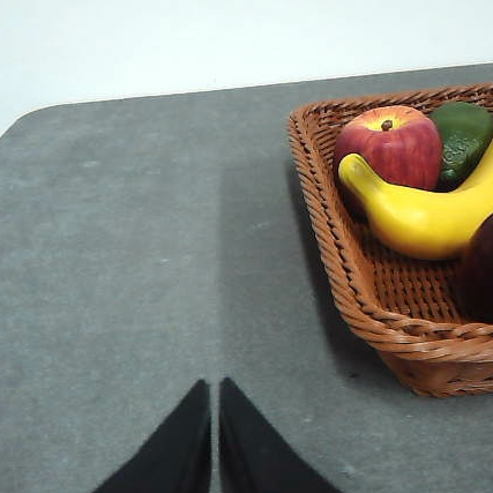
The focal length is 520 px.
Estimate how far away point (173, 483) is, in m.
0.079
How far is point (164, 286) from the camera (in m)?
0.348
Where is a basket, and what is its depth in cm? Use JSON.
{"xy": [395, 299], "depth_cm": 29.9}
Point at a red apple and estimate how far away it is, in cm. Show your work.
Pixel: (397, 140)
Opposite edges: (338, 137), (441, 151)
Size in the image = sqrt((441 - 338)**2 + (151 - 137)**2) = 104 px
Physical size ~ 6.5 cm
Depth = focal length * physical size / size in the image = 520 * 6.5 / 104 = 32.5 cm
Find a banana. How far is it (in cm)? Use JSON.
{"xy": [423, 224], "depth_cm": 29.2}
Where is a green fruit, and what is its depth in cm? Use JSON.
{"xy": [464, 124], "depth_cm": 36.7}
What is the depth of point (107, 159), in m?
0.536
